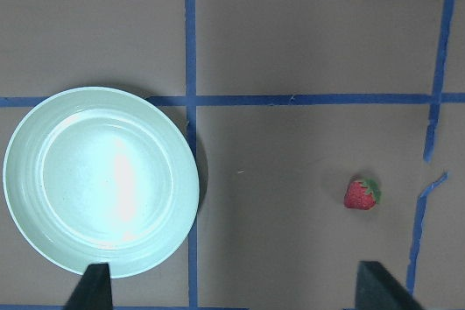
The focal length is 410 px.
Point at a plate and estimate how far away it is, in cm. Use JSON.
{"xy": [102, 175], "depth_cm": 42.3}
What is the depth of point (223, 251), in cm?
44.5
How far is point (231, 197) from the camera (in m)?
0.429
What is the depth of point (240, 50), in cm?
39.3
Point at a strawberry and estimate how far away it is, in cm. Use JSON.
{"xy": [362, 196], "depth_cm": 39.3}
